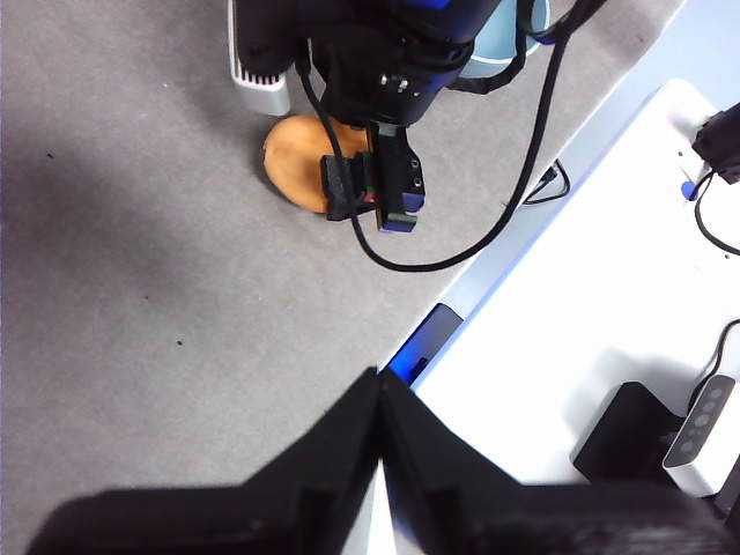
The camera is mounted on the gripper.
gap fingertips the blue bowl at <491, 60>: 34.8 cm.
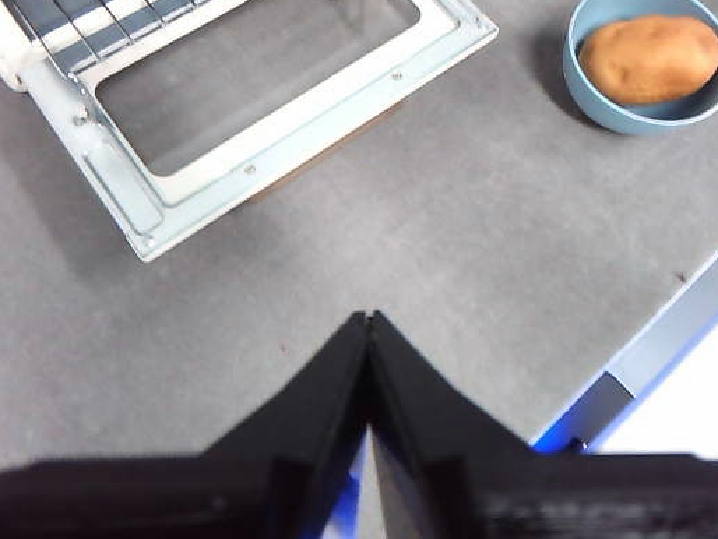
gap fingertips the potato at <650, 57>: 40.8 cm.
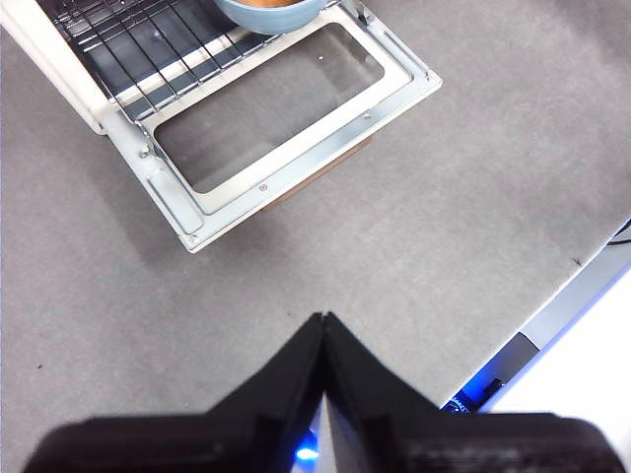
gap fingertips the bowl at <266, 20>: 33.0 cm.
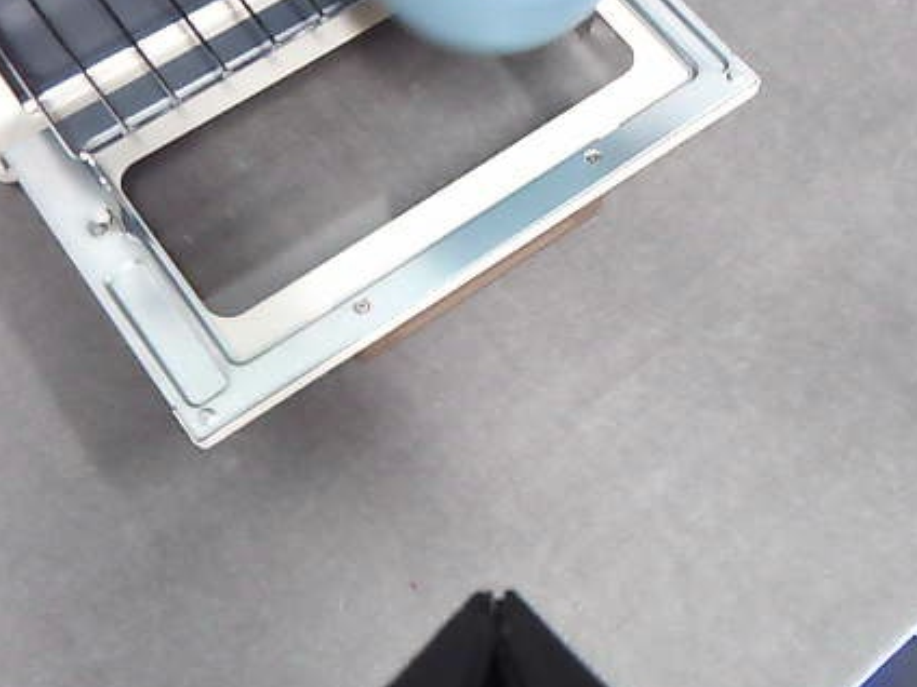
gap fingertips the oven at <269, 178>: 39.1 cm.
